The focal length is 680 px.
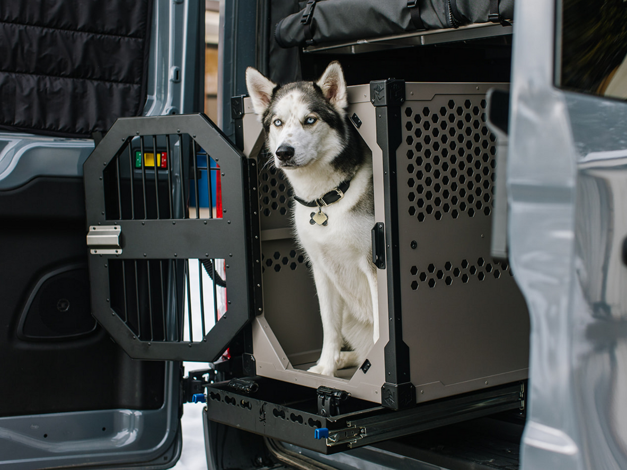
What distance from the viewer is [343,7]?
2.49m

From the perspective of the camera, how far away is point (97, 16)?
262cm

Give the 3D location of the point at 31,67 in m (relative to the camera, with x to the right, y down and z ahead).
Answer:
(-1.05, -0.62, 2.54)

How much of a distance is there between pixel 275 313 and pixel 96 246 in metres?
0.74

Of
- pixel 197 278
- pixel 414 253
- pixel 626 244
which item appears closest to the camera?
pixel 626 244

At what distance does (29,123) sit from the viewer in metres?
2.53

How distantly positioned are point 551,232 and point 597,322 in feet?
0.56

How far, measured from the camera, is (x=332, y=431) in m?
2.04

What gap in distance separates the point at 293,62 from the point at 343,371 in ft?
4.39

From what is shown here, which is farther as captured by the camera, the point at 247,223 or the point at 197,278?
the point at 197,278

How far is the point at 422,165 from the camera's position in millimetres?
2209

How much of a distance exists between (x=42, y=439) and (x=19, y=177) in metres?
0.97

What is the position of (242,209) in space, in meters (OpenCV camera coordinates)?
(-0.25, -0.09, 2.39)

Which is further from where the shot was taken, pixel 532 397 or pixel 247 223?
pixel 247 223

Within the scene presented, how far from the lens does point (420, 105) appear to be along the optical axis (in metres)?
2.19

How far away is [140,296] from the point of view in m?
2.71

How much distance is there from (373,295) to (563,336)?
136 centimetres

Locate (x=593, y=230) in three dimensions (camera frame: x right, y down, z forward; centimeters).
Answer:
(46, -1, 111)

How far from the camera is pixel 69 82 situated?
260 cm

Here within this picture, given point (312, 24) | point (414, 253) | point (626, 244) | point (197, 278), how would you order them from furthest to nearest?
point (197, 278) → point (312, 24) → point (414, 253) → point (626, 244)

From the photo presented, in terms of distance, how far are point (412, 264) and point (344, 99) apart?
62cm

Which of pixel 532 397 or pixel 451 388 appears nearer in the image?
pixel 532 397

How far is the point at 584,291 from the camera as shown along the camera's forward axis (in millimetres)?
1109
